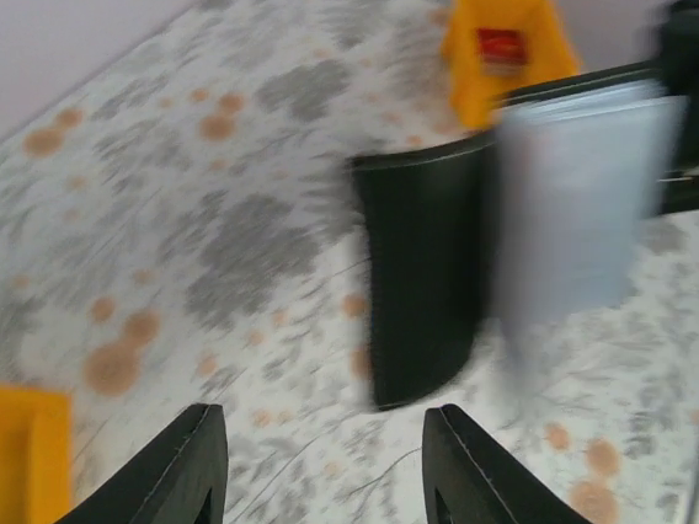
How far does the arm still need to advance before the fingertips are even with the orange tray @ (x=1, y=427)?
about 220 mm
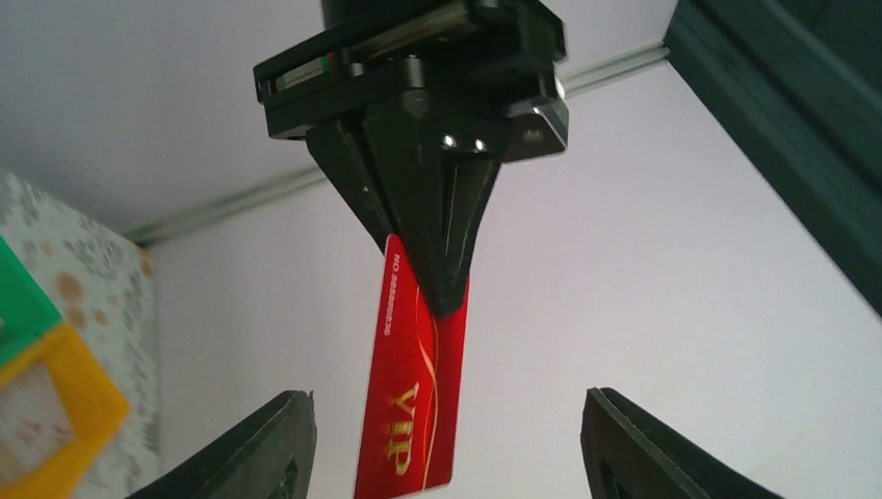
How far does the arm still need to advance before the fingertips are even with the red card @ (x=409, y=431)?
about 30 mm
